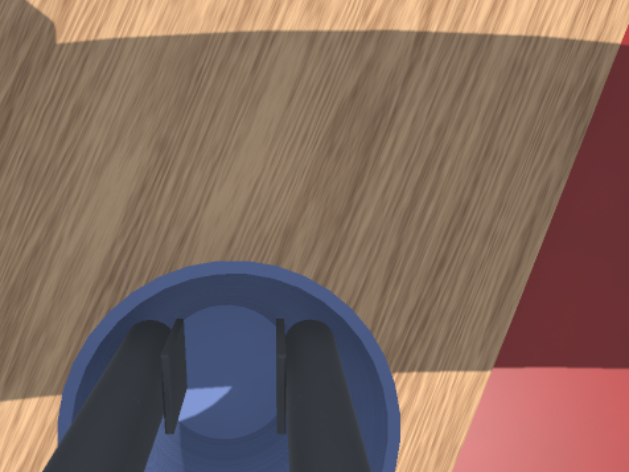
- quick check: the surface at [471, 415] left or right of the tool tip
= right
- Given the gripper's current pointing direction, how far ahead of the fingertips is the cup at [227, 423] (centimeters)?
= 4.9
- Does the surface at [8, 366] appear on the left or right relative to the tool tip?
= left
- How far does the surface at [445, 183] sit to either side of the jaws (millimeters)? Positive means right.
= +77
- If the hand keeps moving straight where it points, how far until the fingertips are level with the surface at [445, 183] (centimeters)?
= 8.7
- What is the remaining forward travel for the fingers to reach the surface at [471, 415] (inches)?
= 2.4
